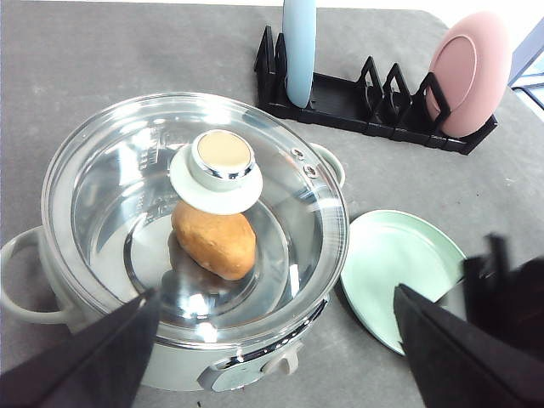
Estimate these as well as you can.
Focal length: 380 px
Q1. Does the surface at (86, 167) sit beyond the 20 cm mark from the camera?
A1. Yes.

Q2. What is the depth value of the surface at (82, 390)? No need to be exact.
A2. 8 cm.

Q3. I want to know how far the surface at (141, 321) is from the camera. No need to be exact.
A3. 11 cm.

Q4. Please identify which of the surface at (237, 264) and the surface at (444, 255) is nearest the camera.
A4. The surface at (237, 264).

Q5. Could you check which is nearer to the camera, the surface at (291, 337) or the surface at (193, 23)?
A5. The surface at (291, 337).

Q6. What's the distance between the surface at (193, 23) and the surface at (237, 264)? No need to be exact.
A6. 54 cm.

